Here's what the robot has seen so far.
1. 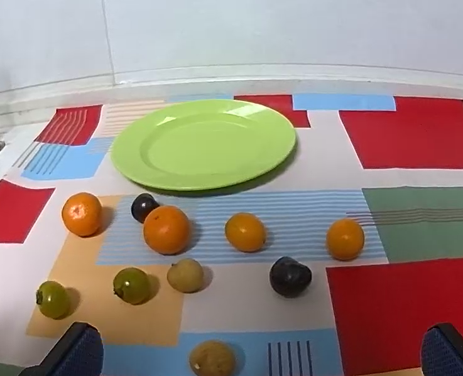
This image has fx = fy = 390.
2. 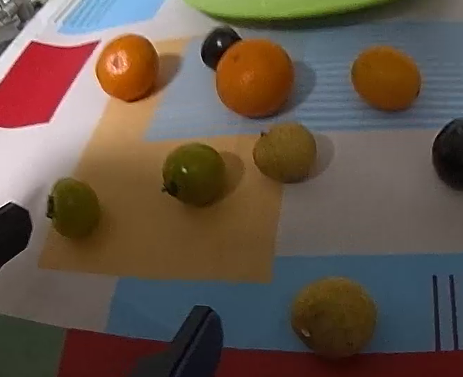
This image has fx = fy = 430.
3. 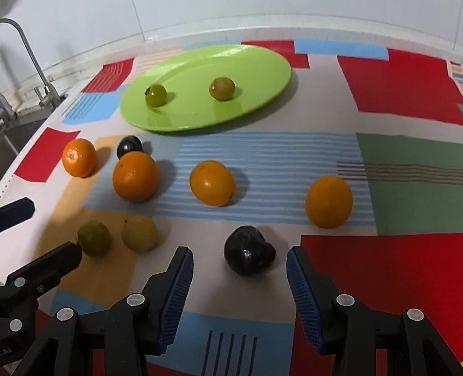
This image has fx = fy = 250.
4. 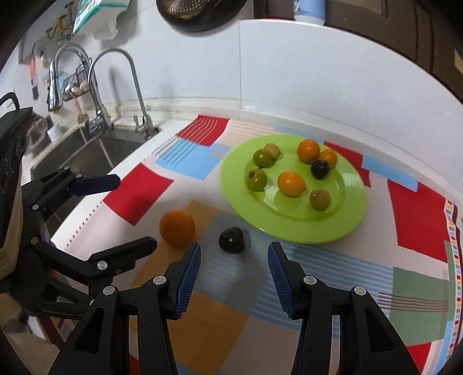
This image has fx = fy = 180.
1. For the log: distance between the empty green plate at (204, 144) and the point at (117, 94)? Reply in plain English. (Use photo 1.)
Around 19.4 centimetres.
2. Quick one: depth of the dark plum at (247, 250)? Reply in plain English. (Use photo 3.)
13.3 centimetres or so.
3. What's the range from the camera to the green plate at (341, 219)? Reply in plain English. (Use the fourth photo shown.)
The camera is 18.8 centimetres from the green plate at (341, 219).
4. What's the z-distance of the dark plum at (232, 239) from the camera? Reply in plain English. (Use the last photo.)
Estimated at 17.2 centimetres.
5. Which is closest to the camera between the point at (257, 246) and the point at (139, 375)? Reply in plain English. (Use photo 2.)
The point at (139, 375) is closer to the camera.
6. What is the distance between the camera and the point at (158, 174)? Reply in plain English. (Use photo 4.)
Roughly 27.1 centimetres.
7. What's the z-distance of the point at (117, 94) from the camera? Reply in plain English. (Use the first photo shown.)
Around 56.3 centimetres.
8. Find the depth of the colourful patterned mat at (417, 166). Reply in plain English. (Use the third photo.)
Roughly 17.4 centimetres from the viewpoint.
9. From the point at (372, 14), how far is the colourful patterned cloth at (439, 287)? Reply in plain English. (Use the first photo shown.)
Close to 39.5 centimetres.
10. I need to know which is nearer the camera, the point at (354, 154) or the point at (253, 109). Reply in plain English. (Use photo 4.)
The nearer one is the point at (354, 154).
